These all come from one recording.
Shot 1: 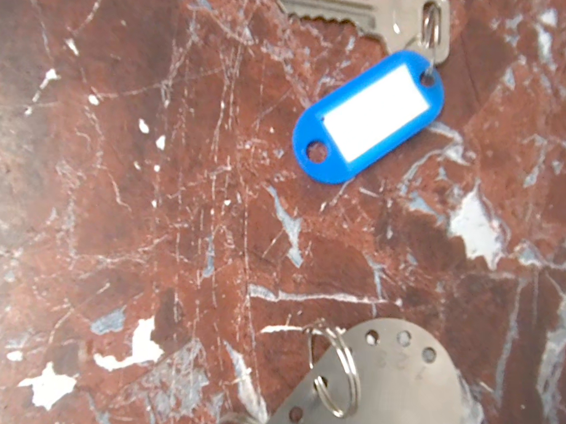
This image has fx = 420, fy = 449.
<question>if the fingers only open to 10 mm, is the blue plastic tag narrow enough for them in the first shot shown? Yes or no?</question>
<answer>no</answer>
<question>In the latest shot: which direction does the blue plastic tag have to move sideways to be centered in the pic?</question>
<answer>left</answer>
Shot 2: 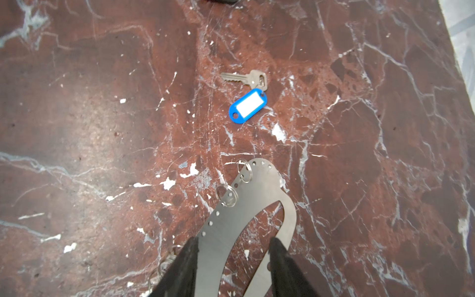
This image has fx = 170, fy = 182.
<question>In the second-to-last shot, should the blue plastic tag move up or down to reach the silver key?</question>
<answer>up</answer>
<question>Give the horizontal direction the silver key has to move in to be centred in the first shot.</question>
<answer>left</answer>
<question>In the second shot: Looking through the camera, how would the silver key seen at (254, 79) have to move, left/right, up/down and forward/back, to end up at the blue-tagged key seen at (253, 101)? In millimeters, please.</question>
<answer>3 mm left; 25 mm down; 6 mm back</answer>
